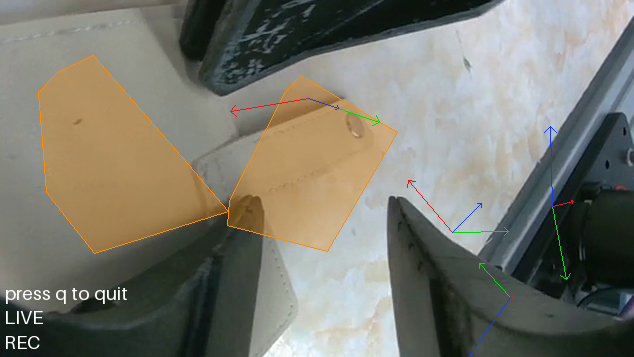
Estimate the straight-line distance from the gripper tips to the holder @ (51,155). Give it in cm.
7.2
